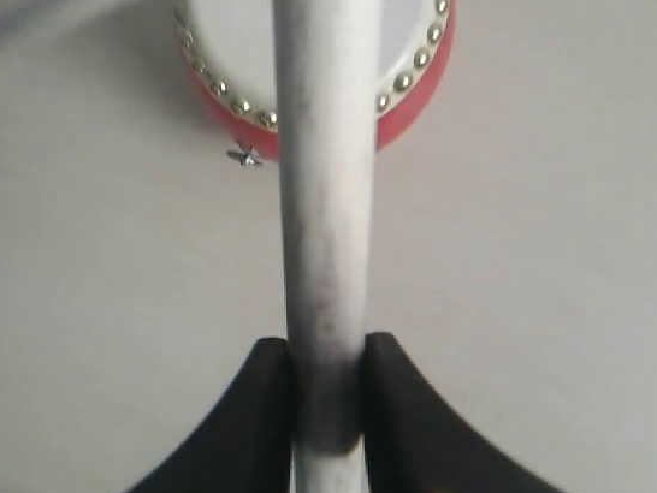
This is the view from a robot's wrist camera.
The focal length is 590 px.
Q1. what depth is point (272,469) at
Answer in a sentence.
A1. Seen from the camera, point (272,469) lies at a depth of 87 millimeters.

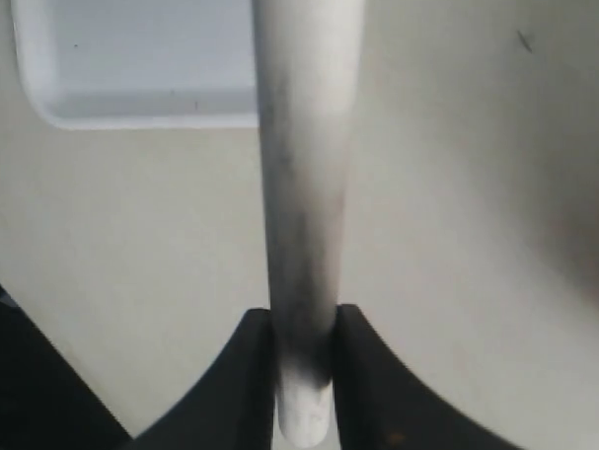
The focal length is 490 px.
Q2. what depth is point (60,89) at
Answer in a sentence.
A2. Seen from the camera, point (60,89) lies at a depth of 290 millimeters.

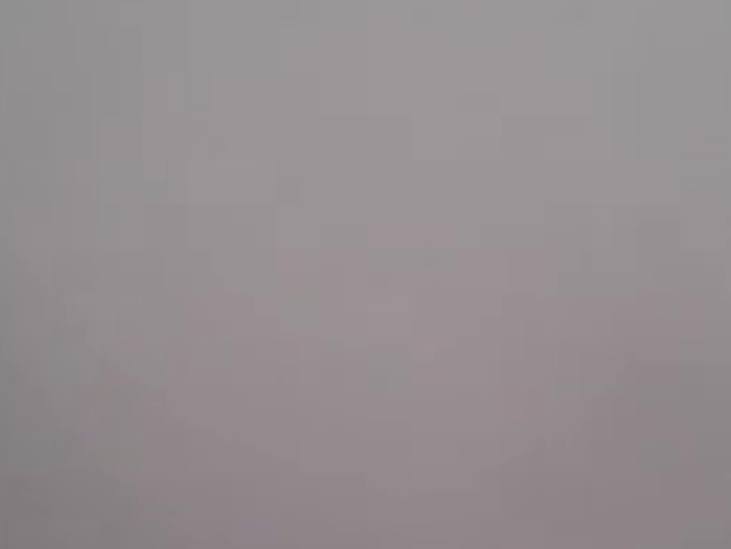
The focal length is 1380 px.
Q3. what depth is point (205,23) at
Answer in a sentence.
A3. Seen from the camera, point (205,23) lies at a depth of 372 millimeters.

